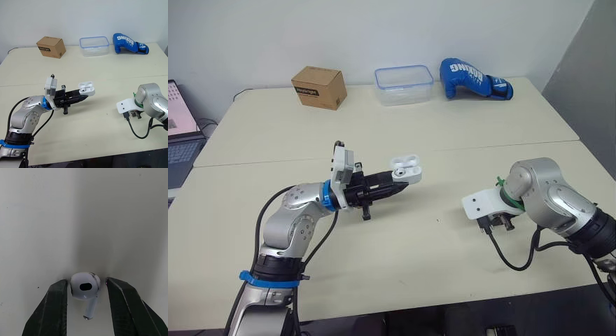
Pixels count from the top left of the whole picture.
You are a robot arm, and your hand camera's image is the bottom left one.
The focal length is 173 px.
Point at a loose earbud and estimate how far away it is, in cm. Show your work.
Pixel: (84, 286)
Opposite edges: (72, 296), (97, 296)
Size in pixels = 97 − 72 = 25 px
Real size ≈ 1.4 cm
Depth = focal length × real size ÷ size in pixels = 173 × 1.4 ÷ 25 = 9.7 cm
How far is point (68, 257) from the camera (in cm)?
9.5
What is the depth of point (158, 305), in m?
0.110
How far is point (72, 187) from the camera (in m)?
0.079
